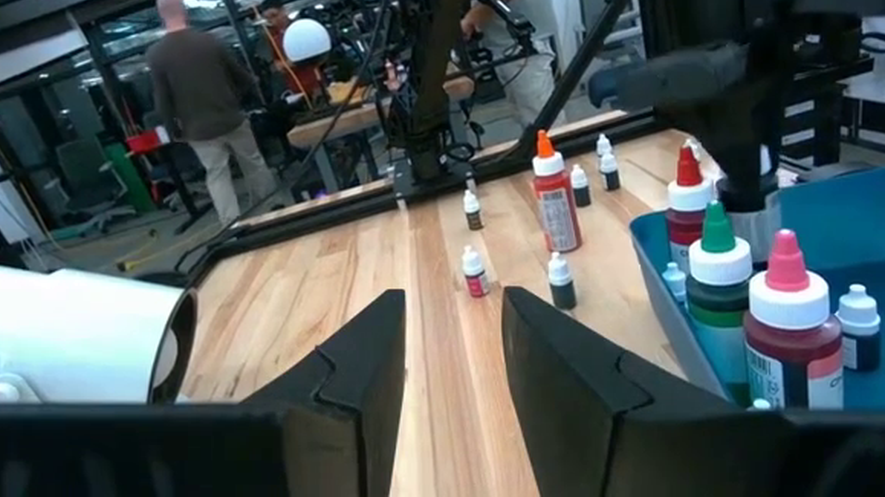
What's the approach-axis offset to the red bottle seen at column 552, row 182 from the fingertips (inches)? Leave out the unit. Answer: 14.1
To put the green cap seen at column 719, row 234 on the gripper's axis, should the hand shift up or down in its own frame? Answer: down
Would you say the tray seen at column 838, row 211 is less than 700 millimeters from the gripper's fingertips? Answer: yep
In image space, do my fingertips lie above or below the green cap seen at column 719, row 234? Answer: below
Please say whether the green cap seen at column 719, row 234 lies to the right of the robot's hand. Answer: yep
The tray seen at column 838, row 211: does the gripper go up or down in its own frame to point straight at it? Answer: down
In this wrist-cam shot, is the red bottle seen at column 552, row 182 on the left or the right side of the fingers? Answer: right
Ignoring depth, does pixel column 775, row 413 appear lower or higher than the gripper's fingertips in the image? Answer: lower
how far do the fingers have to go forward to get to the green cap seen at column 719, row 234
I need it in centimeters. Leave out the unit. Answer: 13.3
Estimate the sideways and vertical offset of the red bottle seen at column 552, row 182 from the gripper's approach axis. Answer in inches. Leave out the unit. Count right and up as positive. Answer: [4.8, -2.6]
